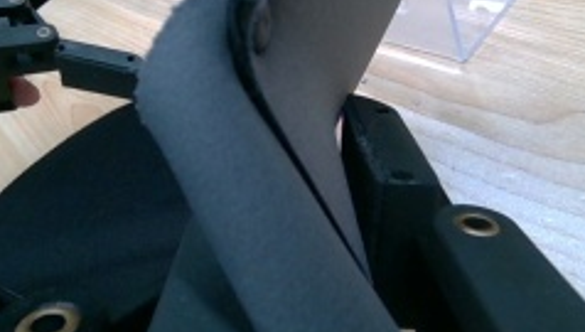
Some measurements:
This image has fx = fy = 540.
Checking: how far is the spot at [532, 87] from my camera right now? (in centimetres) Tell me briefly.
The distance from the camera to the spot at [532, 87] is 23.2 cm.
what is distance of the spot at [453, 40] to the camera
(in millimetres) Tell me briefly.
The distance from the camera to the spot at [453, 40] is 245 mm.
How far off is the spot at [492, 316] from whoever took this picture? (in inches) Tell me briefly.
The camera is separated from the spot at [492, 316] by 2.3 in.
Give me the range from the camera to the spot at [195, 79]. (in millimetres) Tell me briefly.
The spot at [195, 79] has a depth from the camera of 56 mm.
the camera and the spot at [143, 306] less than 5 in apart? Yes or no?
yes
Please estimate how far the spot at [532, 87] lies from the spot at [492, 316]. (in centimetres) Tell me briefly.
As the crow flies, the spot at [532, 87] to the spot at [492, 316] is 19.7 cm.
